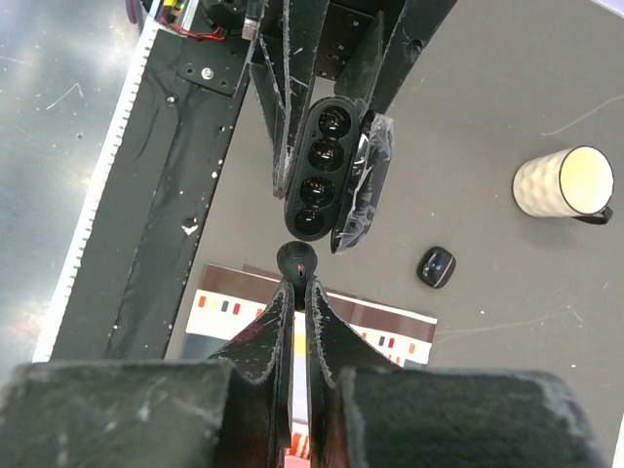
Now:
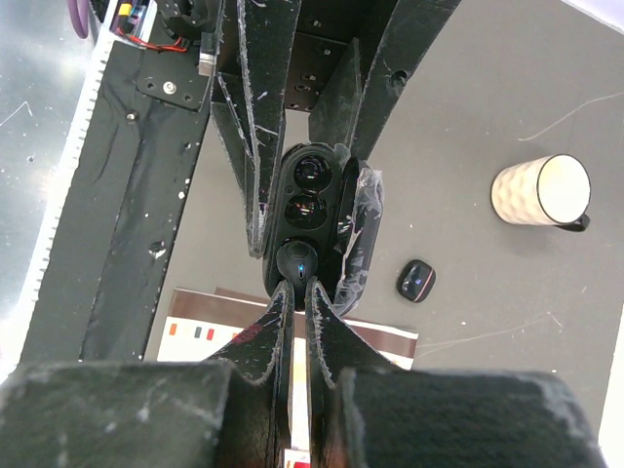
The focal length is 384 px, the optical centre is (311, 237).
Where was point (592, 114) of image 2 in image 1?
[617, 111]
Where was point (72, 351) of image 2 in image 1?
[109, 317]
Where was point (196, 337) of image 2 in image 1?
[223, 311]
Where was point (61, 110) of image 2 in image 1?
[108, 92]
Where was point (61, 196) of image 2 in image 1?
[105, 171]
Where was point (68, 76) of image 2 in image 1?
[116, 61]
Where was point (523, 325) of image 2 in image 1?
[542, 317]
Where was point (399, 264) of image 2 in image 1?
[420, 251]
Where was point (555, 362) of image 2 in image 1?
[574, 357]
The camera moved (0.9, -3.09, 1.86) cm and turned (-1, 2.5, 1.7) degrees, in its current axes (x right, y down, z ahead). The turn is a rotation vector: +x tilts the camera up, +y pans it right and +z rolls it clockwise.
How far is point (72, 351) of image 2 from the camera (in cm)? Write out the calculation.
Same point in image 1: (109, 317)
Lens distortion: small
With the camera's turn undone = (109, 317) rotated by (1, -2.5, -1.7) degrees = (90, 318)
Disparity in y = 318 − 351 = -33 px
Pixels from centre = 318 − 237 = 81 px
Depth = (focal length × move down − pixels from centre × move ahead) ÷ disparity = (384 × (-3.09) − 81 × 1.86) ÷ (-33) = (-1186.56 − 150.66) ÷ (-33) = -1337.22 ÷ (-33) = 40.5 cm
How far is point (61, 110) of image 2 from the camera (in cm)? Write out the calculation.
Same point in image 1: (108, 92)
Lens distortion: small
With the camera's turn undone = (108, 92) rotated by (1, -2.5, -1.7) degrees = (80, 87)
Disparity in y = 87 − 110 = -23 px
Pixels from centre = 87 − 237 = -150 px
Depth = (focal length × move down − pixels from centre × move ahead) ÷ disparity = (384 × (-3.09) − (-150) × 1.86) ÷ (-23) = (-1186.56 − (-279)) ÷ (-23) = -907.56 ÷ (-23) = 39.5 cm
